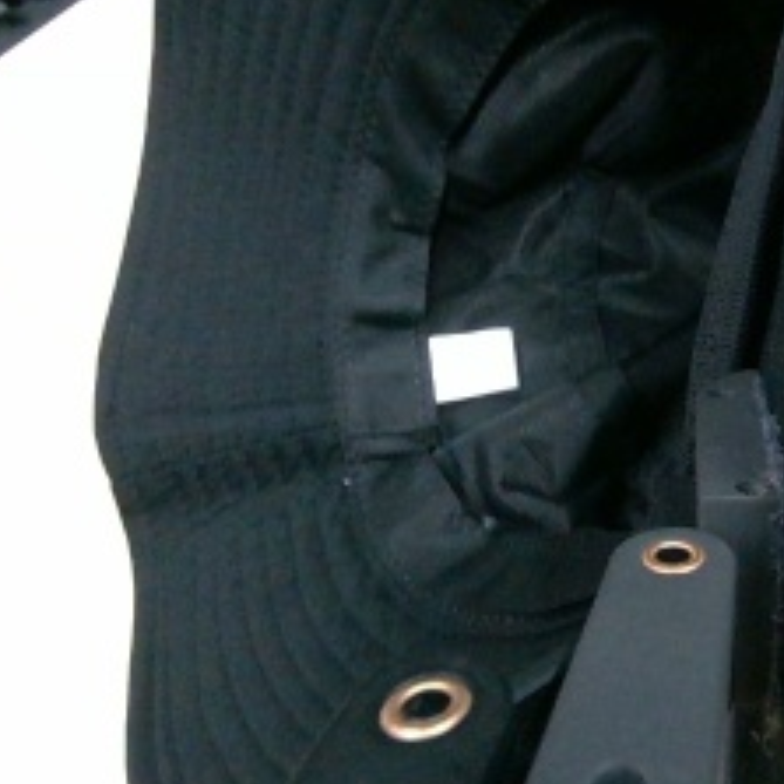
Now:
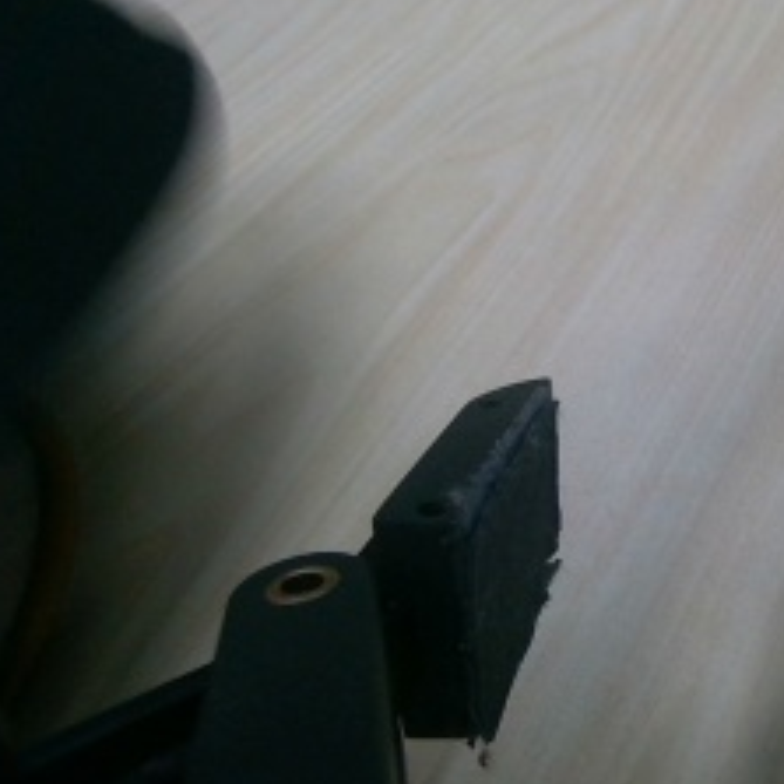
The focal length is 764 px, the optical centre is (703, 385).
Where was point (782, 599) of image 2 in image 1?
out of view
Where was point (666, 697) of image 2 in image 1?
out of view
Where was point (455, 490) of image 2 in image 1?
on the gripper
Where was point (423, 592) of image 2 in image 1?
on the gripper
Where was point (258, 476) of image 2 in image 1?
out of view
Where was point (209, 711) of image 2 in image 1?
on the gripper
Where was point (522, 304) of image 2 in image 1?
out of view
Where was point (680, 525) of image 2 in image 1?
out of view
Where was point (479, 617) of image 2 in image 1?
on the gripper
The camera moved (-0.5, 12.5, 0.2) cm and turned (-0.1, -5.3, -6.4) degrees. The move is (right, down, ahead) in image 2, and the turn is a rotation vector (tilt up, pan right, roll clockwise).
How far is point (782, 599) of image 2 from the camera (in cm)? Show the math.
Same point in image 1: out of view, so can't triangulate
Depth by eye ≈ 14.5 cm
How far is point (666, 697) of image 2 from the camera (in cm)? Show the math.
Same point in image 1: out of view, so can't triangulate
Depth by eye ≈ 13.5 cm
